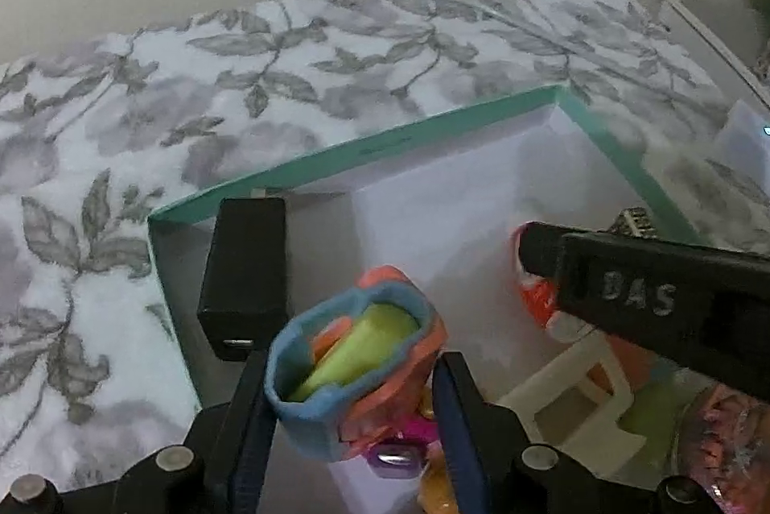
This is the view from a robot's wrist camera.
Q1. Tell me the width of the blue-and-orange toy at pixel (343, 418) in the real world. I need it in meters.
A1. Around 0.044 m across.

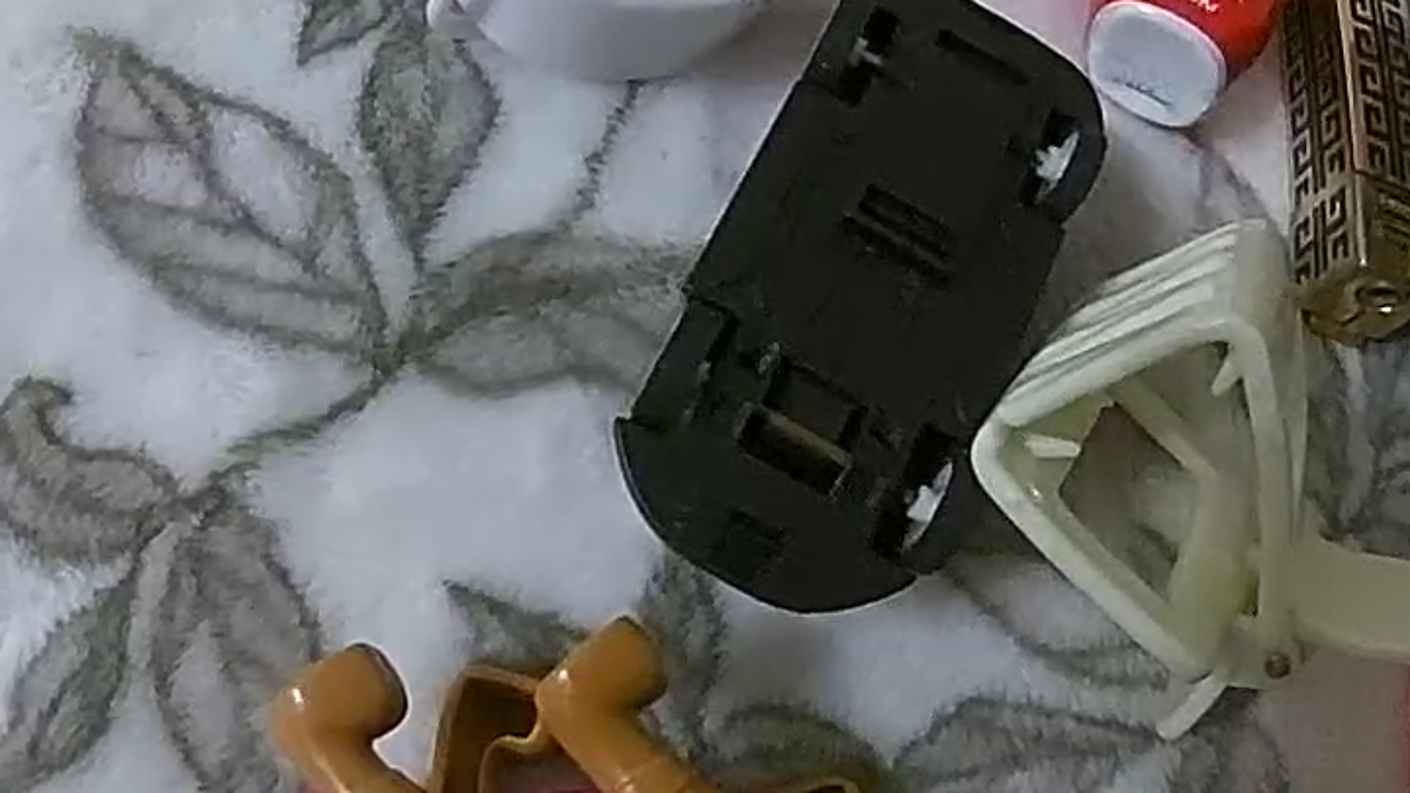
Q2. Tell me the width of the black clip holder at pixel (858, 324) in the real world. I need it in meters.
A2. Around 0.034 m across.

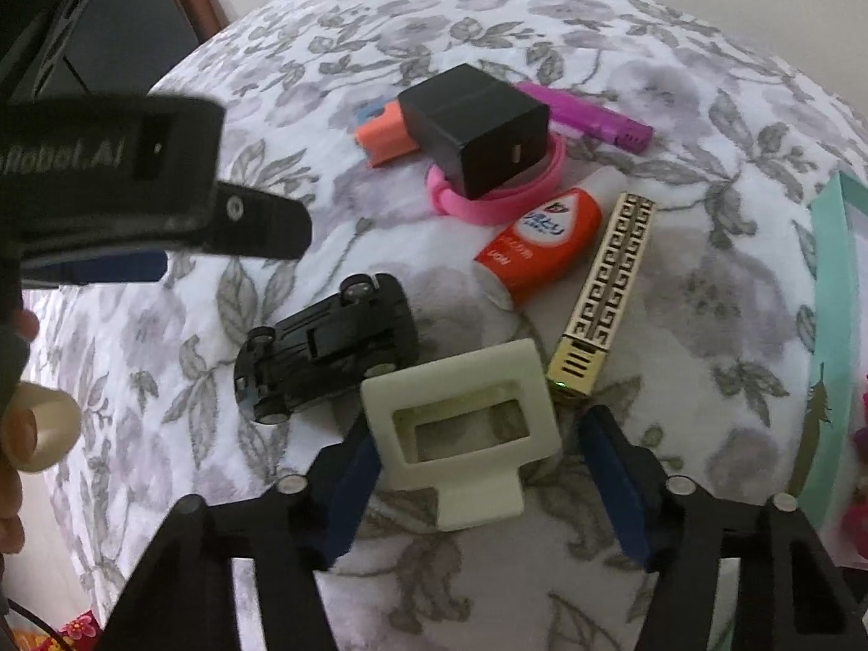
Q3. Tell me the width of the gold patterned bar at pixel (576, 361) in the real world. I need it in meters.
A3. Around 0.015 m across.

